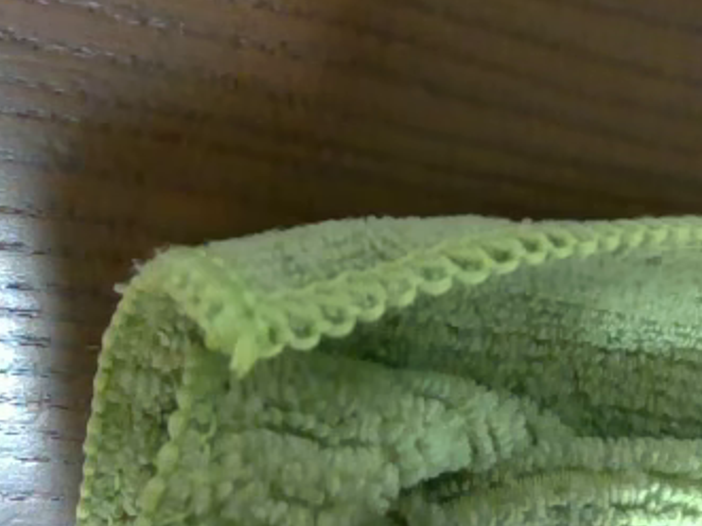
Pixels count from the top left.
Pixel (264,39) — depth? 7 cm
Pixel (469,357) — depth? 8 cm
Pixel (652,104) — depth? 8 cm
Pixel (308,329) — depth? 7 cm
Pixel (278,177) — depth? 8 cm
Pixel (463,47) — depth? 8 cm
